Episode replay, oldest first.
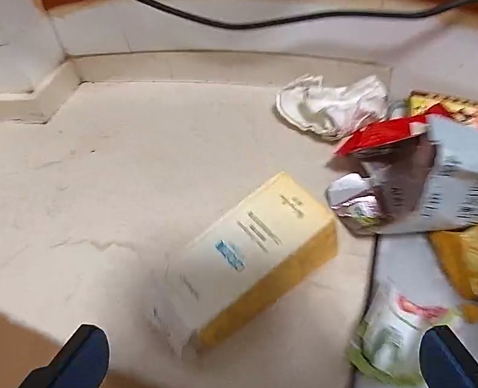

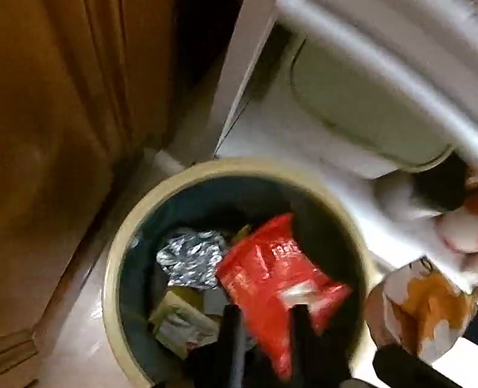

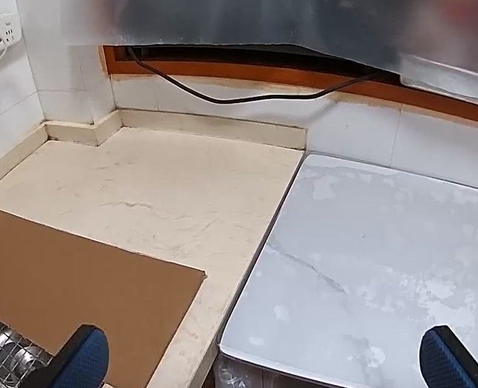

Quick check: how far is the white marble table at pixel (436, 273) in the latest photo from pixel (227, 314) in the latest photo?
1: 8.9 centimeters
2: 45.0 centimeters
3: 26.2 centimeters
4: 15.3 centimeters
3
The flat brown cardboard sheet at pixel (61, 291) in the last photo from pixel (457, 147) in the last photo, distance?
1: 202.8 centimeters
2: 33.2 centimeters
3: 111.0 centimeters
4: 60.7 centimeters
4
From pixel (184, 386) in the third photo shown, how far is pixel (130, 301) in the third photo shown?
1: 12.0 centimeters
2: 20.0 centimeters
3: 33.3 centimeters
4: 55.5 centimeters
1
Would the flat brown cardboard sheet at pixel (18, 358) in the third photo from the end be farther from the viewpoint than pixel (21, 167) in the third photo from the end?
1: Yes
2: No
2
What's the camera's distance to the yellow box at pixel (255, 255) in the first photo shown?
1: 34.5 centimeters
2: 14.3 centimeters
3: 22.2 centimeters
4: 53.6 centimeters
3
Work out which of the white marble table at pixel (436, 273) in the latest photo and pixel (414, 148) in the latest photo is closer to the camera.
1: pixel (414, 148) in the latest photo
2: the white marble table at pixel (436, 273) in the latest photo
2
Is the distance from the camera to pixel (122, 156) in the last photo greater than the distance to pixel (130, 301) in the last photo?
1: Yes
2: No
1
